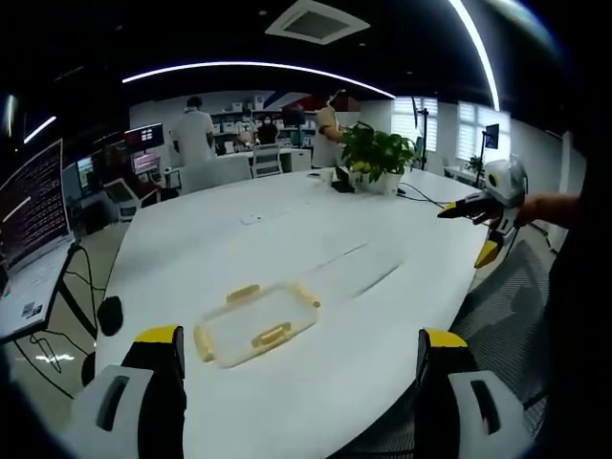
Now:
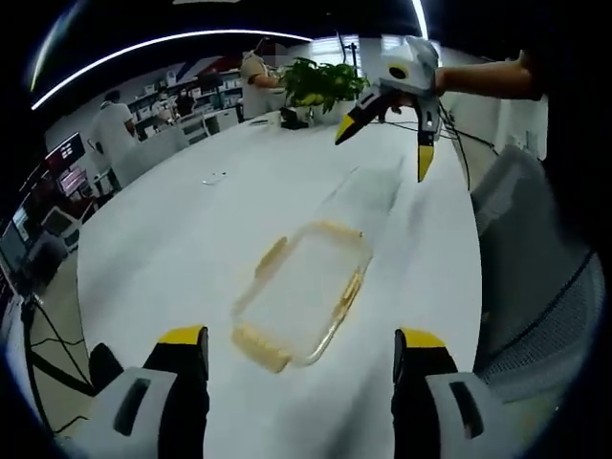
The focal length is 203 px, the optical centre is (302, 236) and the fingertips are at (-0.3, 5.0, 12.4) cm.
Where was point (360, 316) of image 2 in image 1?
[274, 358]
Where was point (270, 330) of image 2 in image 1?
[214, 337]
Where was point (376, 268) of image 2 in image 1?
[311, 333]
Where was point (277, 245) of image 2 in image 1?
[249, 287]
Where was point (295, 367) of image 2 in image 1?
[216, 365]
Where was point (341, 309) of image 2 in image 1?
[260, 345]
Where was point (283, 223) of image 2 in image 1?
[272, 274]
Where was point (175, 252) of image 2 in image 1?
[193, 265]
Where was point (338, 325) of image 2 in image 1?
[255, 355]
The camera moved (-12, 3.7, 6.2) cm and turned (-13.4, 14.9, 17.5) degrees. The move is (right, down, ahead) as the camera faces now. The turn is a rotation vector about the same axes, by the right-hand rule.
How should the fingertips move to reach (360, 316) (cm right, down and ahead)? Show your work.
Match in image 1: (274, 358)
Lens distortion: significant, but it mostly cancels in the depth
With the camera's turn undone = (274, 358) rotated by (13.4, -14.9, -17.5) degrees = (254, 315)
Disparity in x = 254 - 360 = -106 px
Pixels from centre = 254 - 302 = -48 px
Depth = (focal length * move right - pixels from centre * move ahead) / disparity = (203 * (-12) - (-48) * 6.2) / (-106) = (-2436 - (-297.6)) / (-106) = -2138.4 / (-106) = 20.2 cm
Right of the camera ≈ 6.3 cm
Down from the camera ≈ 8.6 cm
From the fingertips = (right, down, depth) - fingertips = (6.3, 8.6, 20.2) - (-0.3, 5.0, 12.4) = (6.6, 3.6, 7.8) cm
If I closed now, would that point be between the fingertips? no
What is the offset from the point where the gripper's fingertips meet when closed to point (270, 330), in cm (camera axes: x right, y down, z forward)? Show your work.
Match in image 1: (214, 337)
Lens distortion: too large to triangulate
Depth ≈ 19.2 cm
Right of the camera ≈ -3.3 cm
Down from the camera ≈ 9.7 cm
From the fingertips = (right, down, depth) - fingertips = (-3.3, 9.7, 19.2) - (-0.3, 5.0, 12.4) = (-3.0, 4.7, 6.8) cm
If I closed now, would that point be between the fingertips? no
